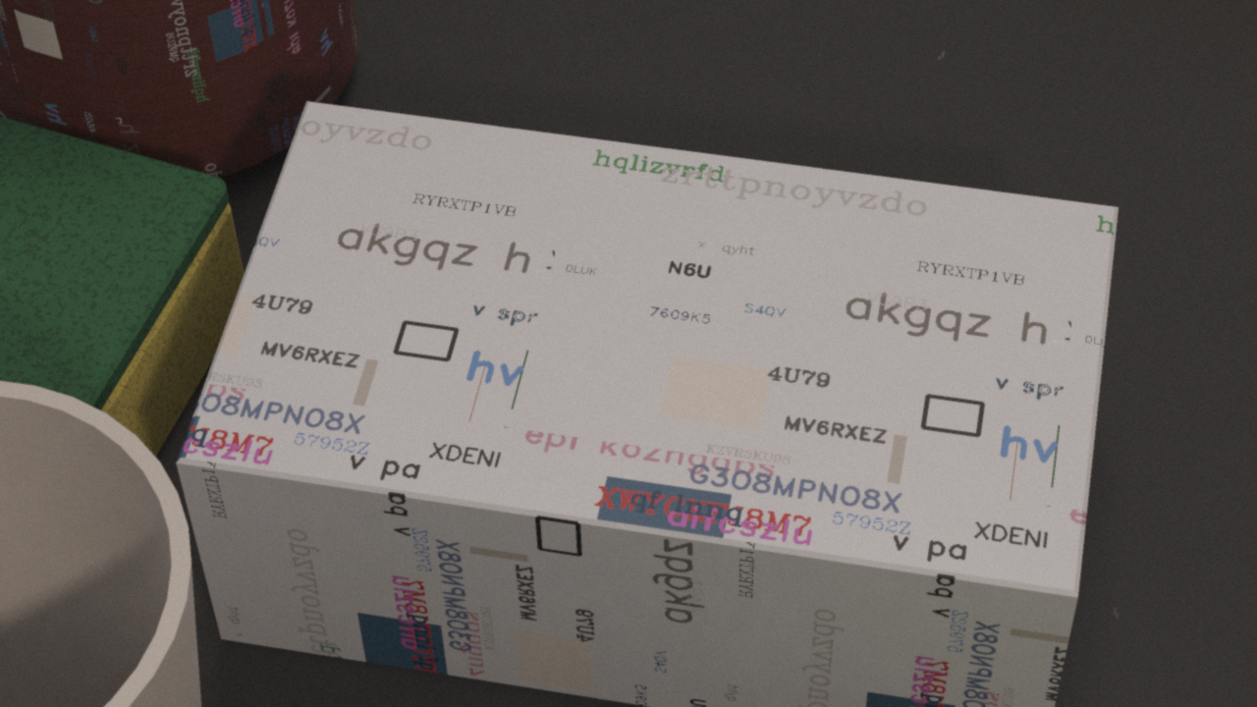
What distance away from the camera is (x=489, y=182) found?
524 millimetres

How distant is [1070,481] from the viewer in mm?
478

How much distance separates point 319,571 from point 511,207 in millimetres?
79

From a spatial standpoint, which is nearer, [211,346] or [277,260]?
[277,260]

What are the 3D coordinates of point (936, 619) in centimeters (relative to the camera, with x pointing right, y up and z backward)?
(5.5, -4.7, -47.7)

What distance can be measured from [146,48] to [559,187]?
10.3 cm

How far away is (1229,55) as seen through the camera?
2.057 feet

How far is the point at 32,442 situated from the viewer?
43.7 centimetres

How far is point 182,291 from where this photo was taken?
1.797 ft

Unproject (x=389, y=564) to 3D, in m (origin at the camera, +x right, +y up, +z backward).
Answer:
(-0.045, -0.039, -0.498)

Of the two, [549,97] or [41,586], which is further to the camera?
[549,97]

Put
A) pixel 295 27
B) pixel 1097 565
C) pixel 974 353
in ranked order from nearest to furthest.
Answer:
pixel 974 353
pixel 1097 565
pixel 295 27

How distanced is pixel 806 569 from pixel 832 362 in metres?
0.043

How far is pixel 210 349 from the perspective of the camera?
1.872ft

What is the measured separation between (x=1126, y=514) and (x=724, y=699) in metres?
0.097

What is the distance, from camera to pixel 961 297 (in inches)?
19.85

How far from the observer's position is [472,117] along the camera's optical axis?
0.619 metres
